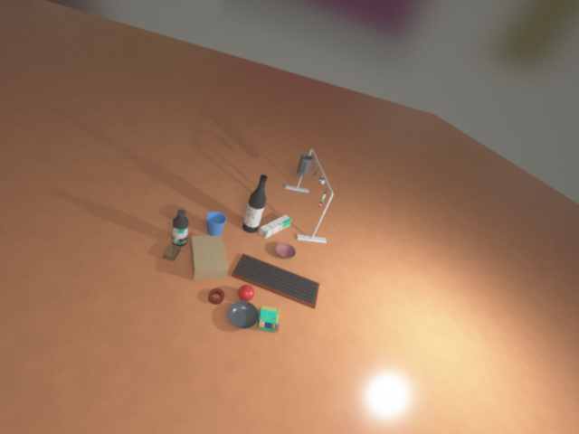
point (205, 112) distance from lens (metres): 2.32
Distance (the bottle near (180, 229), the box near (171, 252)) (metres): 0.10
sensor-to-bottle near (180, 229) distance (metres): 1.08
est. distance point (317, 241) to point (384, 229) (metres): 0.54
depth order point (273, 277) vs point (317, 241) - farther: point (317, 241)
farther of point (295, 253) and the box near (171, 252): point (295, 253)
